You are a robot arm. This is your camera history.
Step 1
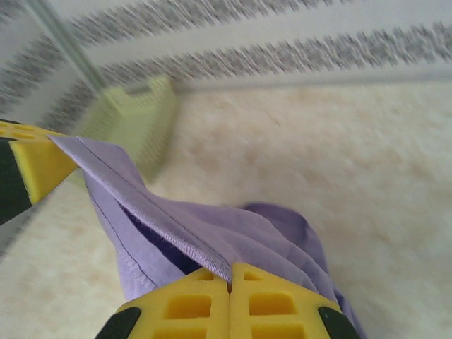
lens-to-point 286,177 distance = 0.498 metres
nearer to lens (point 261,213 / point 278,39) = point 261,213
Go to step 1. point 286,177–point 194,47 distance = 0.388 metres
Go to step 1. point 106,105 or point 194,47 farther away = point 106,105
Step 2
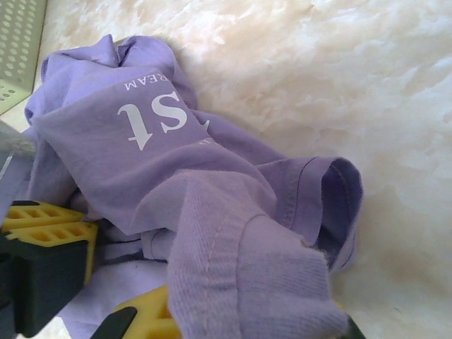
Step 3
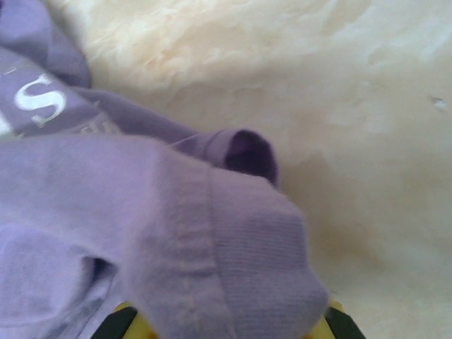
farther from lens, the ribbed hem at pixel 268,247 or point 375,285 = point 375,285
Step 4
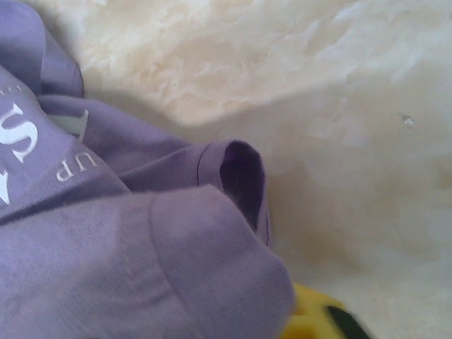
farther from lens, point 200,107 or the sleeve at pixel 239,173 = point 200,107
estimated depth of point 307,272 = 0.143 metres
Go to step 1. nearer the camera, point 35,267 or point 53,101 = point 35,267
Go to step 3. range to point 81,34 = 0.220 metres
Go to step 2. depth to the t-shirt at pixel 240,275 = 0.067 metres
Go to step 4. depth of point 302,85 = 0.157 metres
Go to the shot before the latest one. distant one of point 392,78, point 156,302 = point 392,78
